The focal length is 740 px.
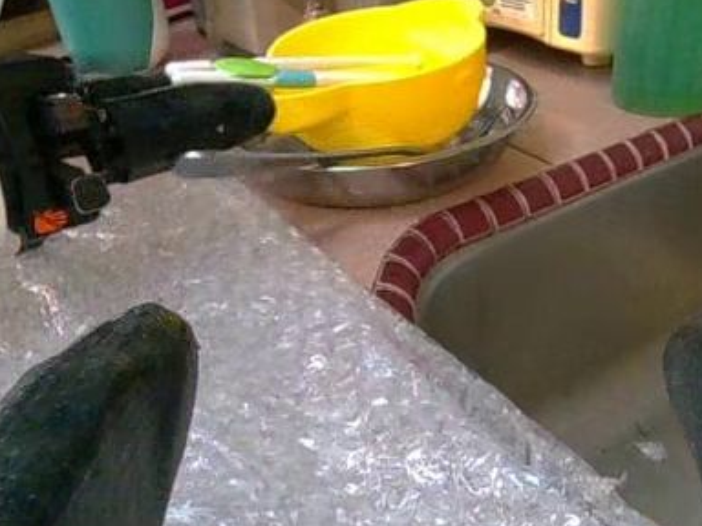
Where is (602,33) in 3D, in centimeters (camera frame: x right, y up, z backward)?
(14.3, 13.0, -41.8)

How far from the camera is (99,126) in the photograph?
0.260 metres

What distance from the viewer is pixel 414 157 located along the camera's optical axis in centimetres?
32.5

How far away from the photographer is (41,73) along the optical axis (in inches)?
10.14

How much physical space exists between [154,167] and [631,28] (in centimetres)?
26.0

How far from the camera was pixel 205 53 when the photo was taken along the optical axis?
59.7 centimetres

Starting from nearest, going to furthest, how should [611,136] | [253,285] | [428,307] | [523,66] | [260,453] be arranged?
1. [260,453]
2. [253,285]
3. [428,307]
4. [611,136]
5. [523,66]

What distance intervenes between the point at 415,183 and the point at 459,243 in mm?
34

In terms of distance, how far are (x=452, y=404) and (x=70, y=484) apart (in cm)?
13.4

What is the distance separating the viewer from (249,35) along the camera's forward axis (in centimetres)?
53.0

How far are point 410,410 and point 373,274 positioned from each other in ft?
0.371

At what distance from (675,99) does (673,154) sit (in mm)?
31

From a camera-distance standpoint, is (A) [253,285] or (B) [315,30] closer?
(A) [253,285]

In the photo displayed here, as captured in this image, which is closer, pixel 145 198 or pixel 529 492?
pixel 529 492

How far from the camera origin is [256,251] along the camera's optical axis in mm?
277

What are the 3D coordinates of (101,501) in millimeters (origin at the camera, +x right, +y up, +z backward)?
(-23, -22, -69)

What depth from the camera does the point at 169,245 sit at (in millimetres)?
294

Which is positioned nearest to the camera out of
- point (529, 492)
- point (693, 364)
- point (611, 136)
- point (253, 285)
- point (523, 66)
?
point (693, 364)

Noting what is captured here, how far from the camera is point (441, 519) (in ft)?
0.511

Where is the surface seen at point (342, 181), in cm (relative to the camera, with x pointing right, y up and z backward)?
(-0.4, 3.5, -32.7)

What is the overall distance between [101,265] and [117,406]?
0.227m

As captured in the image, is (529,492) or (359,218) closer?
(529,492)

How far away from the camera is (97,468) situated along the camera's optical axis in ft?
0.224
